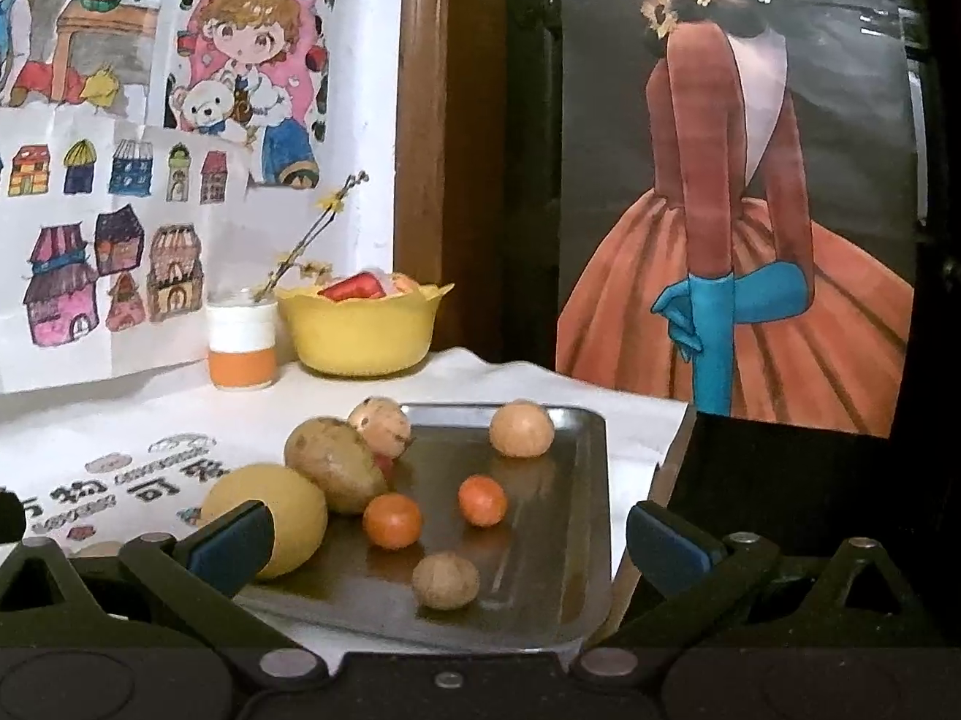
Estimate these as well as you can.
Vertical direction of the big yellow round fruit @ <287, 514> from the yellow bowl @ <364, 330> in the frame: down
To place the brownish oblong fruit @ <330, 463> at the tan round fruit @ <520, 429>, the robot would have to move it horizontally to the right in the image.
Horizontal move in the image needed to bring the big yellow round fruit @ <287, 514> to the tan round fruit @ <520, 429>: right.
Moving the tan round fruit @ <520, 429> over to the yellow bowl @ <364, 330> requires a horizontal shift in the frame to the left.
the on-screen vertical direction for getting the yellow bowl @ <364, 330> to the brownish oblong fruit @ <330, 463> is down
